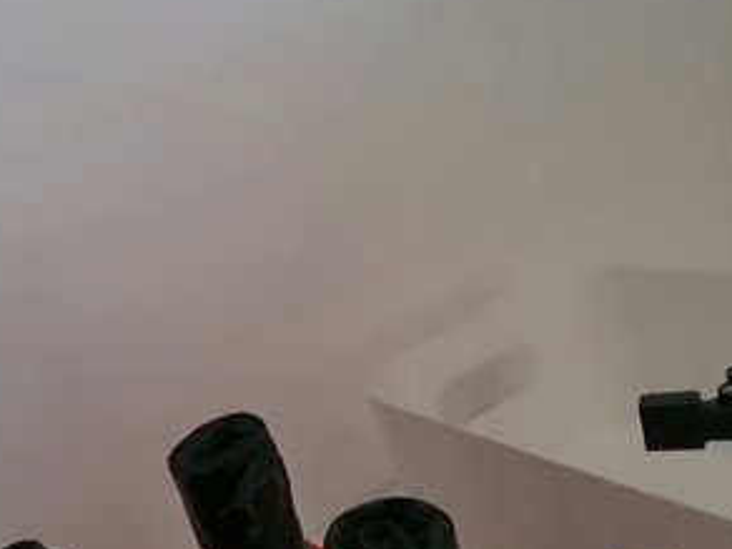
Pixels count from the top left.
In terms of distance to the camera, between the spot at pixel x=302, y=63 and the spot at pixel x=18, y=302 the larger belongs to the spot at pixel x=302, y=63.
The spot at pixel x=590, y=149 has a depth from the camera of 0.736 metres.
Seen from the camera, the spot at pixel x=146, y=324 lies at a depth of 0.536 metres.
Straight-line distance, the spot at pixel x=590, y=149 to the spot at pixel x=302, y=63: 0.249 metres.
Of the pair the spot at pixel x=211, y=277 and the spot at pixel x=627, y=96, the one farther out is the spot at pixel x=627, y=96.
